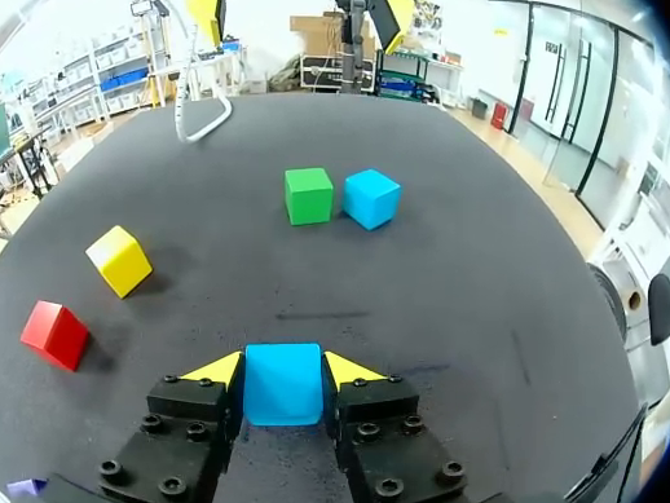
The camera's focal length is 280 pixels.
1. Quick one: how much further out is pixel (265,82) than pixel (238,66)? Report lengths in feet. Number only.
1.7
